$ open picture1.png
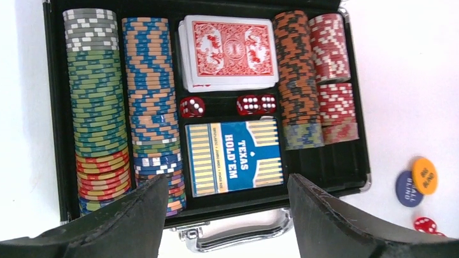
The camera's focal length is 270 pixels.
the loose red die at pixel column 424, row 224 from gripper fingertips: 32.9 centimetres
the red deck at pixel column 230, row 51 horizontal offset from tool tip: right 0.1 centimetres
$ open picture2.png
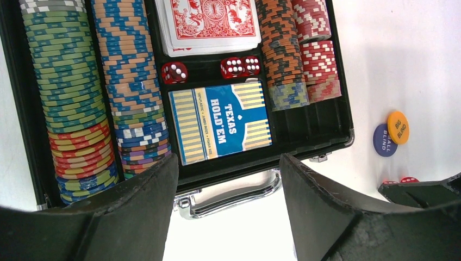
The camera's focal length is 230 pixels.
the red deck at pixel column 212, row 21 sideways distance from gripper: left 1.6 centimetres
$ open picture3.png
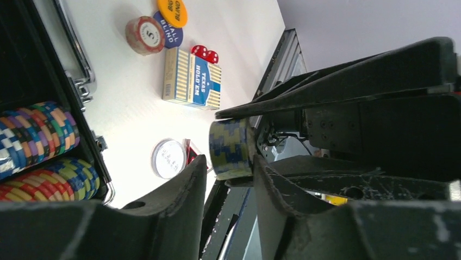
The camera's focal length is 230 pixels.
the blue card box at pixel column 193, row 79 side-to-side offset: left 4.8 centimetres
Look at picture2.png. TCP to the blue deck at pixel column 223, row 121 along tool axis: 6.2 centimetres
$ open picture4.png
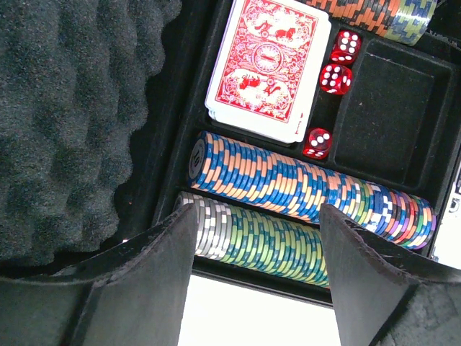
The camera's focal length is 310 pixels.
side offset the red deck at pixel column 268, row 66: right 0.6 centimetres
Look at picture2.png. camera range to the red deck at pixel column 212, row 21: 21.3 centimetres
